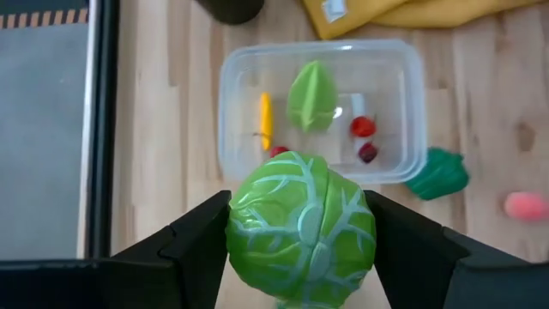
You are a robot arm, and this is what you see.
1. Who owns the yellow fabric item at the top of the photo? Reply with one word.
Unknown
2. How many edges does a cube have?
12 edges
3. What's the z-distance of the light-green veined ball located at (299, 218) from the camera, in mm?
82 mm.
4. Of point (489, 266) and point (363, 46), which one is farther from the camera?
Point (363, 46).
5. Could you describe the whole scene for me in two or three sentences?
A black gripper holds a light-green toy cabbage with pale veins above a wooden surface. Beneath it is a clear plastic container with a few small colorful items inside, and a dark green object and a pink one lie on the surface to the right. Something yellow is at the top, and a grey area with a dark edge is on the left.
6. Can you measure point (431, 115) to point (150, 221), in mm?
348 mm.
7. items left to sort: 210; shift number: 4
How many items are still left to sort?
210 items
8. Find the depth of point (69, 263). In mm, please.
34 mm.
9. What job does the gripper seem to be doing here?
Moving toy food, possibly into a container
